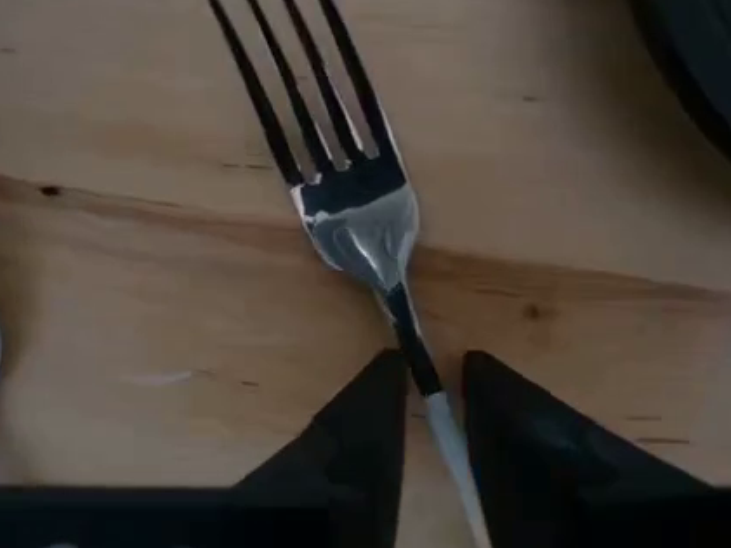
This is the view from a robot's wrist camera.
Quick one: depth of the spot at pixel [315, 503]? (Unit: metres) 0.035 metres.
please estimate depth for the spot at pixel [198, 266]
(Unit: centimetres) 10.4 centimetres.
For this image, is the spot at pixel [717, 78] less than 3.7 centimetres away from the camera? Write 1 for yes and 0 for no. 0
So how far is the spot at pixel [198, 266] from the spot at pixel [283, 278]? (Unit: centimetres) 1.6 centimetres.
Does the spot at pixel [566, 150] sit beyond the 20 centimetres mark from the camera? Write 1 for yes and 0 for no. 0
